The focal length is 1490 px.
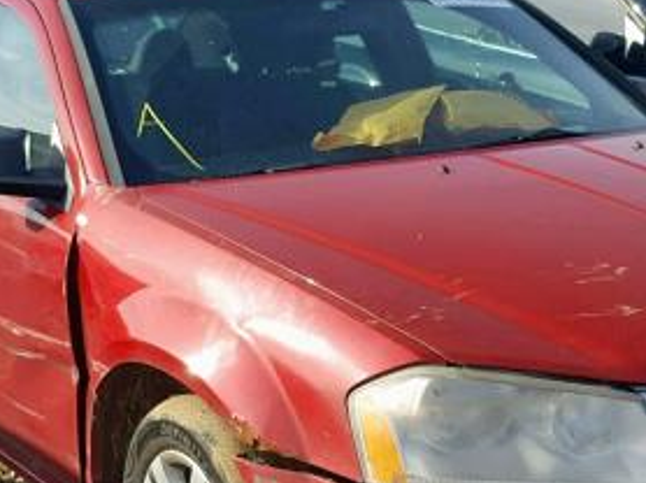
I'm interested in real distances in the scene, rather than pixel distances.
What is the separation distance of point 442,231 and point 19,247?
117 cm

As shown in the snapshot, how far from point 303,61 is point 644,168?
3.08 ft

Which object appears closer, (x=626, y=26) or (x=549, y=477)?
(x=549, y=477)

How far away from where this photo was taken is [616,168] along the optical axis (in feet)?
11.4

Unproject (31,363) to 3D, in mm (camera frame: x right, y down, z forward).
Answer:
(-710, 298, 3665)

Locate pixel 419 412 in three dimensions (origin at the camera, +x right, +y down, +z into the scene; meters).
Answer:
(0.16, 0.29, 2.49)

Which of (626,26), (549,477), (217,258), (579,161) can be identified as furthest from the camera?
(626,26)

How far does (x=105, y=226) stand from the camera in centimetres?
333

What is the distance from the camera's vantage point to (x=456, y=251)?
2883mm

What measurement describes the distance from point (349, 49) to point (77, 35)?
0.70 metres

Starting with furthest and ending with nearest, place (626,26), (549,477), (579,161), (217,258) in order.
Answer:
(626,26)
(579,161)
(217,258)
(549,477)

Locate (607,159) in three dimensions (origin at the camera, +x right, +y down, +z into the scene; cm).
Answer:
(68, -20, 356)

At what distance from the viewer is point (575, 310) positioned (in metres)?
2.63

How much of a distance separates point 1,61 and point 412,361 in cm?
201

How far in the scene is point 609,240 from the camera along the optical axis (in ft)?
9.63

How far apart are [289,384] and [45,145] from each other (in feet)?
4.02

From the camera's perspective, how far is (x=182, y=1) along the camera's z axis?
13.0 feet

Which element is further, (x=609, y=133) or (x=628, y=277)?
(x=609, y=133)

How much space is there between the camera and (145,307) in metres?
3.10

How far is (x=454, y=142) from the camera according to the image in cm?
371

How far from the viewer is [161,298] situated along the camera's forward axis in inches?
121

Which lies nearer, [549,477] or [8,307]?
[549,477]

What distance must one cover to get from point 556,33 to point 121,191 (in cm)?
165
